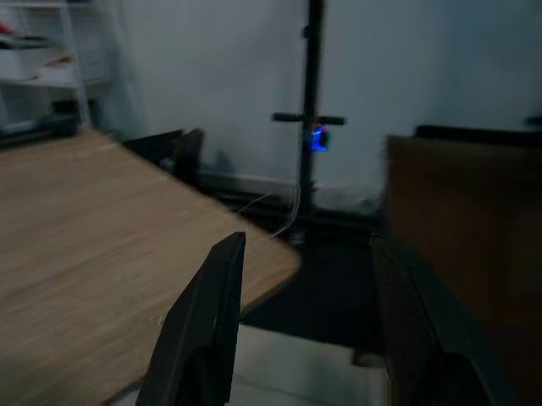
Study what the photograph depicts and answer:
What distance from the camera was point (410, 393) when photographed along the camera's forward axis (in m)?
0.073

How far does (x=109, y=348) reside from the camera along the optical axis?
0.782ft

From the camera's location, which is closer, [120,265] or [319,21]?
[120,265]

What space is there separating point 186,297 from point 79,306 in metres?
0.244

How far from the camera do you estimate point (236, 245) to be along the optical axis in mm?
95

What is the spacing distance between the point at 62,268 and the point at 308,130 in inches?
34.38

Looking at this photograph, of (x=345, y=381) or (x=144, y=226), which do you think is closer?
(x=144, y=226)

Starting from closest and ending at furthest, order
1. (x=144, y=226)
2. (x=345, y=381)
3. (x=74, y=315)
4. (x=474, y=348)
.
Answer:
1. (x=474, y=348)
2. (x=74, y=315)
3. (x=144, y=226)
4. (x=345, y=381)

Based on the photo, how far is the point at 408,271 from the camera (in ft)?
0.265

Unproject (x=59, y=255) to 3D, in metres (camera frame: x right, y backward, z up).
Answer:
(-0.202, -0.332, -0.054)

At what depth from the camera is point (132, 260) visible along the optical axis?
0.325 metres

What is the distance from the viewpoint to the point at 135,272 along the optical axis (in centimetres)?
30.9

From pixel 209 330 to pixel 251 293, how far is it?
220 millimetres

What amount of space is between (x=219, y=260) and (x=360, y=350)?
97.7 centimetres

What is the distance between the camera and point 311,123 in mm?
1066

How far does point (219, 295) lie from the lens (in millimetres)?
76

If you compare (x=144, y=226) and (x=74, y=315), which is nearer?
(x=74, y=315)

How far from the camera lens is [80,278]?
30.0 cm

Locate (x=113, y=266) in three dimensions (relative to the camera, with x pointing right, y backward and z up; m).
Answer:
(-0.143, -0.318, -0.062)

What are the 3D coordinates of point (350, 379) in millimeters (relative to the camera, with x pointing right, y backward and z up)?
(214, -889, -470)

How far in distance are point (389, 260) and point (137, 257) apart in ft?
0.948

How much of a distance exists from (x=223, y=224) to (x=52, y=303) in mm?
174

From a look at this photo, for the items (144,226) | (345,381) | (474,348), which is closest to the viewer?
(474,348)
